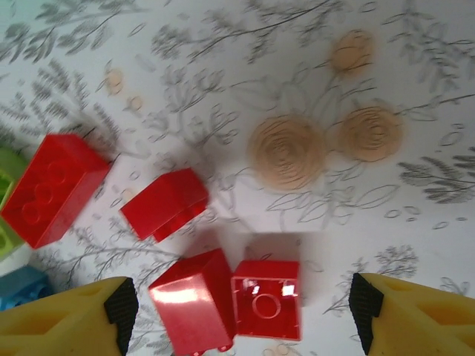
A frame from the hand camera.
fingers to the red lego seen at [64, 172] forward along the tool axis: 7.5cm
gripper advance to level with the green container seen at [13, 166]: 9.2cm
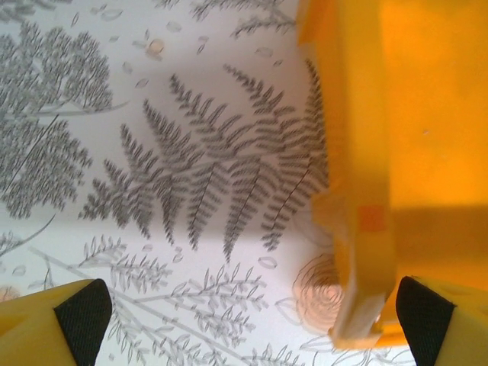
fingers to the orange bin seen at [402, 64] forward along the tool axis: 9.3cm
